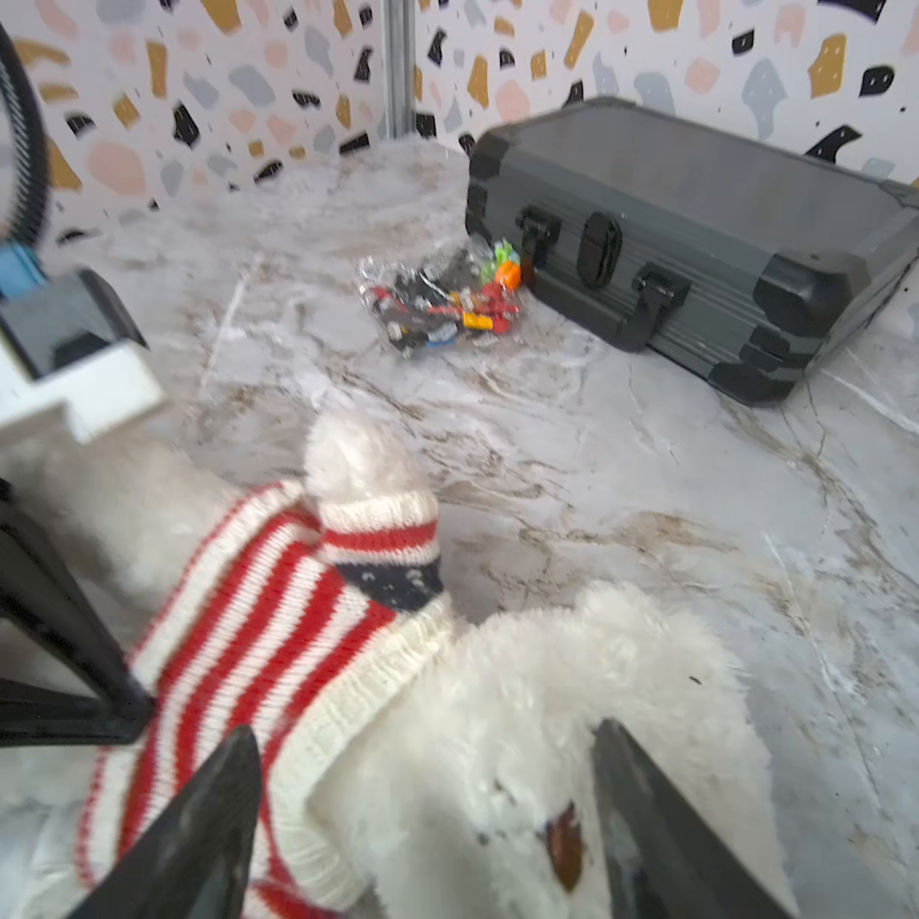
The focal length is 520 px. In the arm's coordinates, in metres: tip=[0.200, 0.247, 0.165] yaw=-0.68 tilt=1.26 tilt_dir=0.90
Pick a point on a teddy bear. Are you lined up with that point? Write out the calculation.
Teddy bear: at (420, 719)
Going straight down, the gripper lands at: (427, 829)
Gap right in the picture ≈ -0.001 m
Gap up in the picture ≈ 0.024 m
Picture right, in the arm's axes = (cos(yaw), sin(yaw)) = (cos(-0.68), sin(-0.68)) = (0.778, -0.629)
Picture up, in the arm's axes = (-sin(yaw), cos(yaw)) = (0.629, 0.778)
Move = gap right × picture right + gap up × picture up = -0.001 × (0.778, -0.629) + 0.024 × (0.629, 0.778) = (0.014, 0.019) m
New position = tip + move = (0.200, 0.247) + (0.014, 0.019) = (0.214, 0.266) m
Length of the move = √(0.014² + 0.019²) = 0.024 m
Lined up (within 0.02 m)? 0.024 ≥ 0.02, so no
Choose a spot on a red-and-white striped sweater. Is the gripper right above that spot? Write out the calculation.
Red-and-white striped sweater: at (273, 645)
Going straight down, the gripper lands at: (427, 829)
Gap right in the picture ≈ -0.052 m
Gap up in the picture ≈ 0.050 m
Picture right, in the arm's axes = (cos(yaw), sin(yaw)) = (cos(-0.68), sin(-0.68)) = (0.778, -0.629)
Picture up, in the arm's axes = (-sin(yaw), cos(yaw)) = (0.629, 0.778)
Move = gap right × picture right + gap up × picture up = -0.052 × (0.778, -0.629) + 0.050 × (0.629, 0.778) = (-0.009, 0.072) m
New position = tip + move = (0.200, 0.247) + (-0.009, 0.072) = (0.191, 0.319) m
Length of the move = √((-0.009)² + 0.072²) = 0.073 m
Lined up (within 0.02 m)? 0.073 ≥ 0.02, so no
